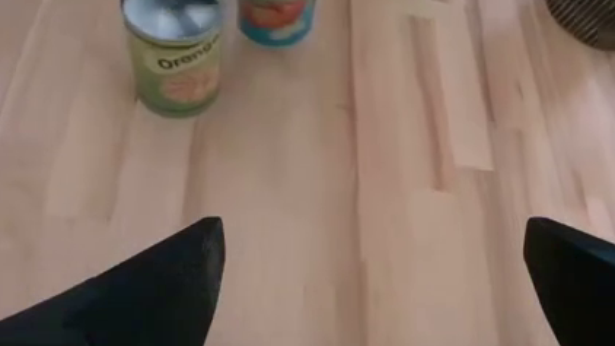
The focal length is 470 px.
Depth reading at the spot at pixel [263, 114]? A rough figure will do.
About 16 inches from the camera.
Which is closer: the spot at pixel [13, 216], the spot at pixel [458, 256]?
The closer one is the spot at pixel [13, 216].
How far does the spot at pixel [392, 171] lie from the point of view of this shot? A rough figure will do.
That's 16 inches.
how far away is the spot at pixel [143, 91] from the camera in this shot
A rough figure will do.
15 inches, roughly.
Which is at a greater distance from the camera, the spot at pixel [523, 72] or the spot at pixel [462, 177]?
Probably the spot at pixel [523, 72].
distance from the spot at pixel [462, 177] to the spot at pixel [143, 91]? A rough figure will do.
Approximately 11 inches.
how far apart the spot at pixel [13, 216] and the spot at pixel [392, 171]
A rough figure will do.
Roughly 11 inches.
